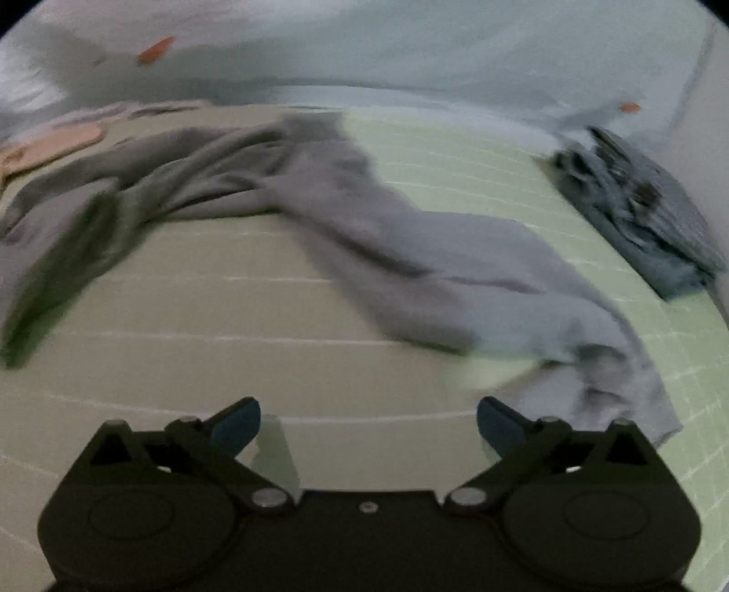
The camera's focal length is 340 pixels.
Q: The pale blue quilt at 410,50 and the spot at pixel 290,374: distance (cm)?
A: 46.9 centimetres
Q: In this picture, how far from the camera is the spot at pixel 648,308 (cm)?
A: 27.8 centimetres
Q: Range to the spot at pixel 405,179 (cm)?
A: 32.0 centimetres
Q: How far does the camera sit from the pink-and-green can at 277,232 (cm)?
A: I can't tell, because I don't see any pink-and-green can.
